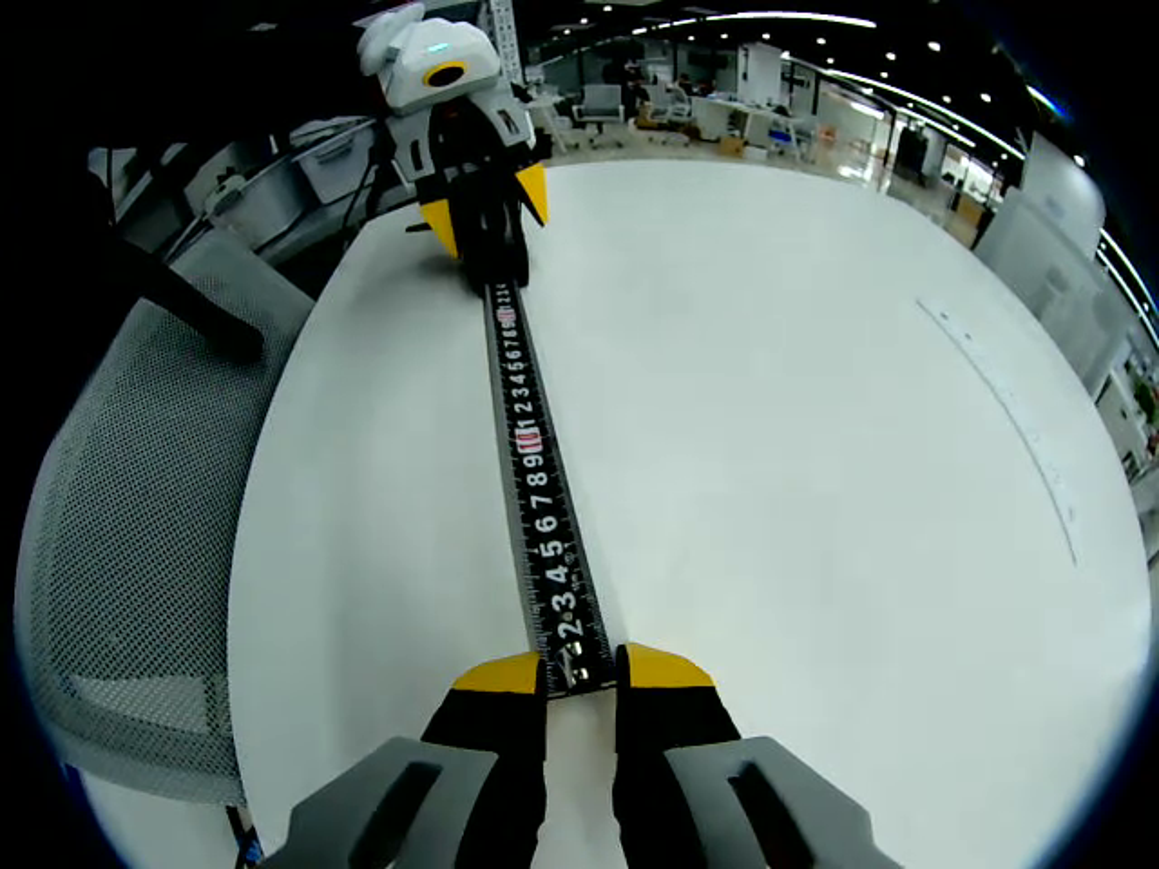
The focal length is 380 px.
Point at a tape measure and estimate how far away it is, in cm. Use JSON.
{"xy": [562, 607], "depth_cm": 12.3}
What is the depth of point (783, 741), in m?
0.10
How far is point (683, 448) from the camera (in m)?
0.17
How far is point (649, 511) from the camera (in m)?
0.15
